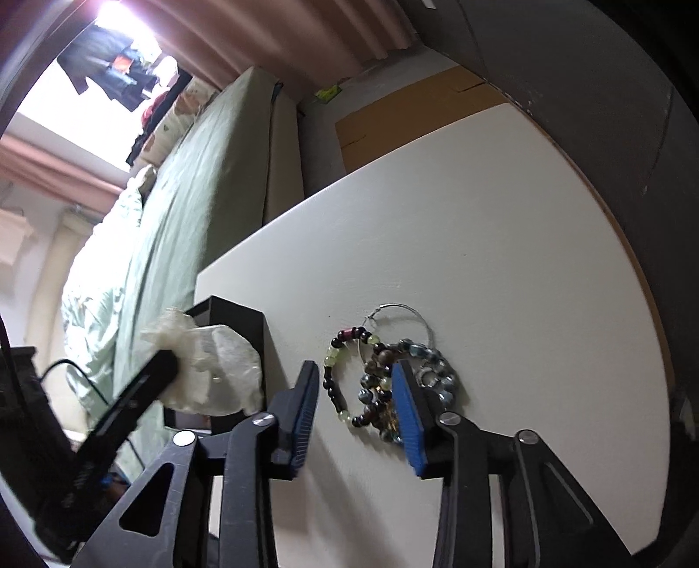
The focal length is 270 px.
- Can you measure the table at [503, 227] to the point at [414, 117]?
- 94 centimetres.
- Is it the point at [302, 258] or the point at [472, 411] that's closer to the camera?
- The point at [472, 411].
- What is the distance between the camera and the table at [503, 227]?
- 15 centimetres.
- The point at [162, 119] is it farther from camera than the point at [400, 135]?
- Yes.
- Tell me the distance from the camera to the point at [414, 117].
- 82 centimetres.
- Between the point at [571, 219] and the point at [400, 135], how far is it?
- 90 centimetres.
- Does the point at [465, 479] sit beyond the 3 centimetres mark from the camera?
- Yes.
